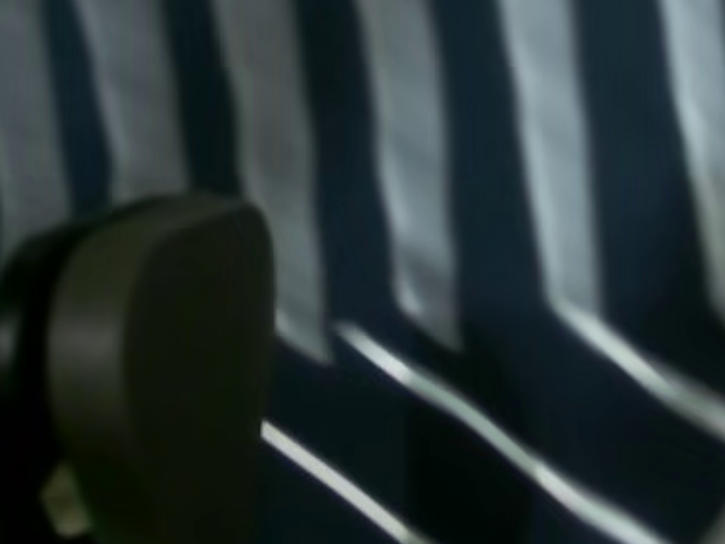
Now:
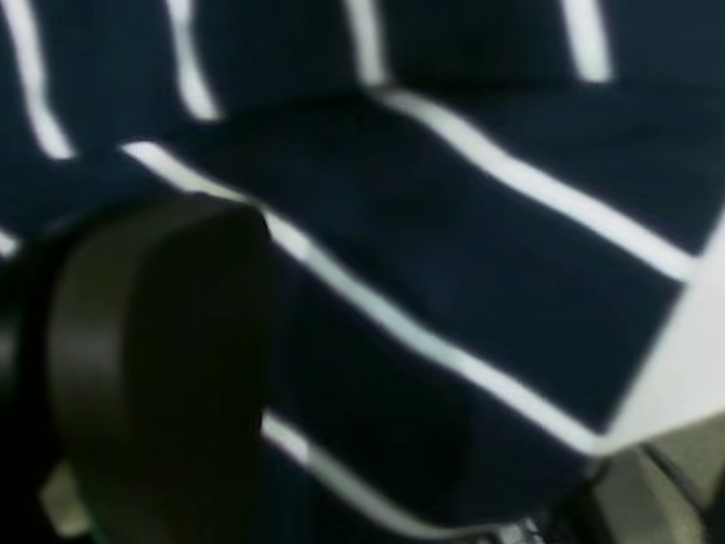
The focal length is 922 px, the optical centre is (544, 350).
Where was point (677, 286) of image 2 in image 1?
out of view
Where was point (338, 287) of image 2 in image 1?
[496, 438]
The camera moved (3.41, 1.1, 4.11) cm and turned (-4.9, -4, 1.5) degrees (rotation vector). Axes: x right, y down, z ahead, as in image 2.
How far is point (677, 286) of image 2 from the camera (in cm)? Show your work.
In image 1: out of view, so can't triangulate
Depth by eye ~ 13.0 cm
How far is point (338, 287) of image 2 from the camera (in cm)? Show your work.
In image 1: (496, 438)
Lens distortion: small
Without the rotation = (496, 438) rotated by (4.9, 4, -1.5) degrees = (562, 359)
Disparity in x = 562 - 338 = 224 px
Pixels from centre = 562 - 544 = 18 px
Depth = (focal length * move right - pixels from centre * move ahead) / disparity = (922 * 3.41 - 18 * 4.11) / 224 = (3144.02 - 73.98) / 224 = 3070.04 / 224 = 13.7 cm
